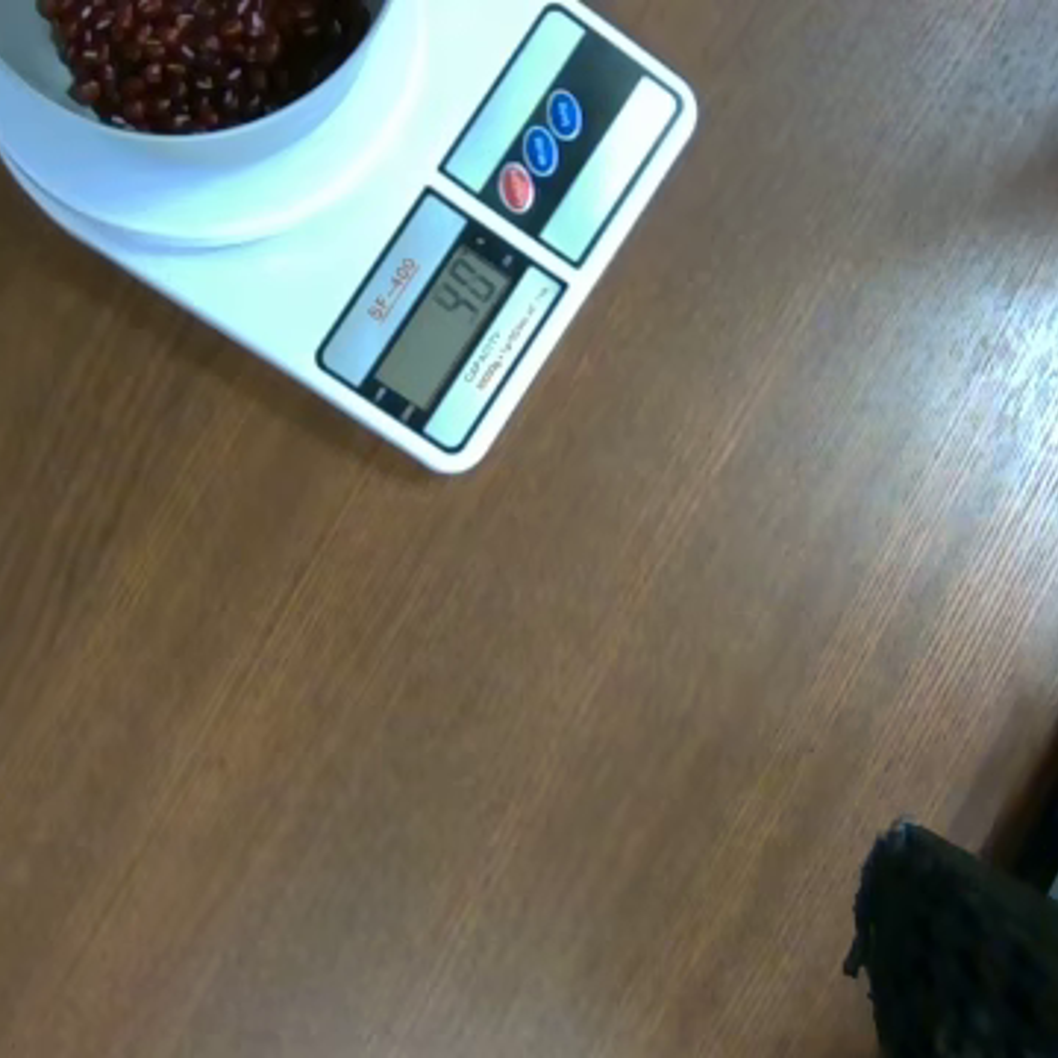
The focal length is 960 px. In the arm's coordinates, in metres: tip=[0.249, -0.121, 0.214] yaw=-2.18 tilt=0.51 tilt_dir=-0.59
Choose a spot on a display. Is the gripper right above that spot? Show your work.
Display: pixel (471, 283)
Going straight down, the gripper lands at: (434, 670)
Error right in the picture ~ 0.010 m
Error up in the picture ~ 0.125 m
Picture right, in the arm's axes = (cos(yaw), sin(yaw)) = (cos(-2.18), sin(-2.18)) = (-0.572, -0.820)
Picture up, in the arm's axes = (-sin(yaw), cos(yaw)) = (0.820, -0.572)
Move = error right * picture right + error up * picture up = 0.010 * (-0.572, -0.820) + 0.125 * (0.820, -0.572) = (0.097, -0.080) m
Target = tip + move = (0.249, -0.121) + (0.097, -0.080) = (0.346, -0.201) m
Distance to move = sqrt(0.097**2 + (-0.080)**2) = 0.126 m
Lined up (within 0.02 m)? 0.126 >= 0.02, so no
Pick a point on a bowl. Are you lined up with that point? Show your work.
Bowl: pixel (289, 121)
Going straight down, the gripper lands at: (434, 670)
Error right in the picture ~ -0.040 m
Error up in the picture ~ 0.152 m
Picture right, in the arm's axes = (cos(yaw), sin(yaw)) = (cos(-2.18), sin(-2.18)) = (-0.572, -0.820)
Picture up, in the arm's axes = (-sin(yaw), cos(yaw)) = (0.820, -0.572)
Move = error right * picture right + error up * picture up = -0.040 * (-0.572, -0.820) + 0.152 * (0.820, -0.572) = (0.148, -0.054) m
Target = tip + move = (0.249, -0.121) + (0.148, -0.054) = (0.397, -0.175) m
Distance to move = sqrt(0.148**2 + (-0.054)**2) = 0.158 m
Lined up (within 0.02 m)? 0.158 >= 0.02, so no
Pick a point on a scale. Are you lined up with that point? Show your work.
Scale: pixel (392, 251)
Going straight down, the gripper lands at: (434, 670)
Error right in the picture ~ -0.016 m
Error up in the picture ~ 0.134 m
Picture right, in the arm's axes = (cos(yaw), sin(yaw)) = (cos(-2.18), sin(-2.18)) = (-0.572, -0.820)
Picture up, in the arm's axes = (-sin(yaw), cos(yaw)) = (0.820, -0.572)
Move = error right * picture right + error up * picture up = -0.016 * (-0.572, -0.820) + 0.134 * (0.820, -0.572) = (0.119, -0.064) m
Target = tip + move = (0.249, -0.121) + (0.119, -0.064) = (0.368, -0.185) m
Distance to move = sqrt(0.119**2 + (-0.064)**2) = 0.135 m
Lined up (within 0.02 m)? 0.135 >= 0.02, so no
